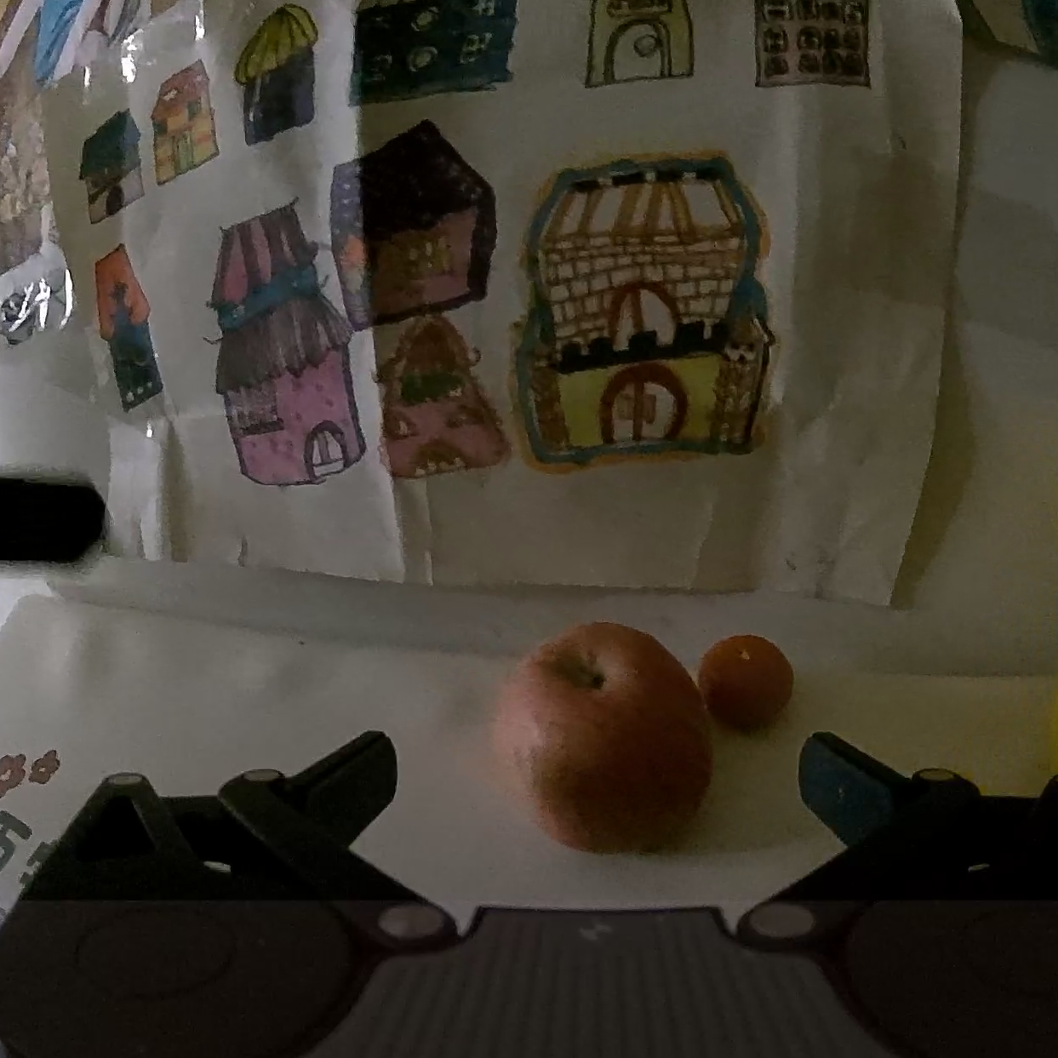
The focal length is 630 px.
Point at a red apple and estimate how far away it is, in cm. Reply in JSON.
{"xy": [603, 730], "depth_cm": 15.9}
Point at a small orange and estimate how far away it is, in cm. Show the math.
Location: (745, 677)
Edge pixels: (732, 637), (762, 726)
Size in the image = sqrt((762 - 732)^2 + (726 - 637)^2) = 94 px
True size: about 3.3 cm
Distance = focal length * true size / size in the image = 630 * 3.3 / 94 = 22.1 cm
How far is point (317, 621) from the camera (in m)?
0.27
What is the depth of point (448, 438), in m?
0.21
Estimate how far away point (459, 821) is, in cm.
19.0
